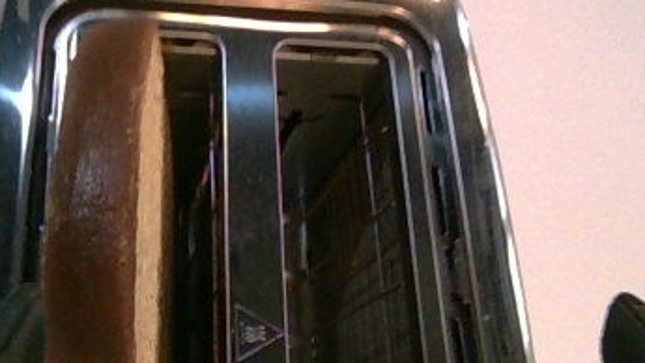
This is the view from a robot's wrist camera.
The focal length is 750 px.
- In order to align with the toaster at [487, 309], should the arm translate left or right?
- right
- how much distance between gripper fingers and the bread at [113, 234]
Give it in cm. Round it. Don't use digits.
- six centimetres
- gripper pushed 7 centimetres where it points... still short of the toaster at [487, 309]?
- yes
